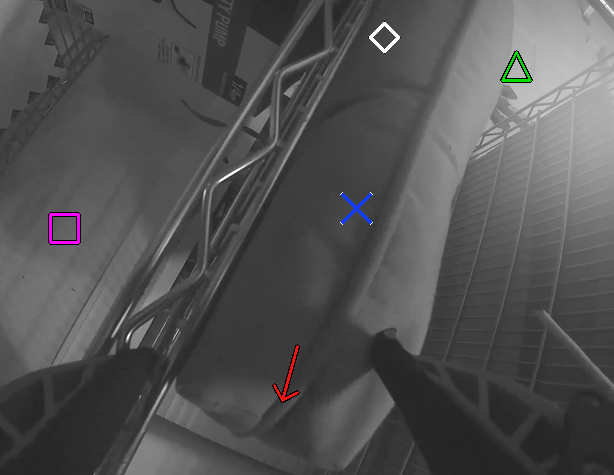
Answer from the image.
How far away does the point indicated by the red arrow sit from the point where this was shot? Roughly 0.106 m
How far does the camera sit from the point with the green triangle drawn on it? Roughly 1.124 m
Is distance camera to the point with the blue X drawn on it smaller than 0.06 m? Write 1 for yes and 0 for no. 0
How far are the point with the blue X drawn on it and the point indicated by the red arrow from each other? Roughly 0.070 m
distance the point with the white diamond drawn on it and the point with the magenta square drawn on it Roughly 0.599 m
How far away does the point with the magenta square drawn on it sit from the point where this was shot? Roughly 0.539 m
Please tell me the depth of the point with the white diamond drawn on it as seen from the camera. Roughly 0.160 m
